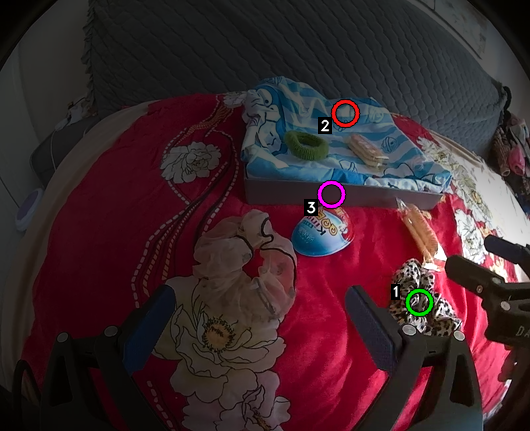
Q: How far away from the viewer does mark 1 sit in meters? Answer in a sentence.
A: Along the camera's viewing axis, mark 1 is 0.148 m out.
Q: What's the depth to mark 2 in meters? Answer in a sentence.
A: The distance from the camera to mark 2 is 0.324 m.
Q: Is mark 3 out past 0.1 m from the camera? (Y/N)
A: Y
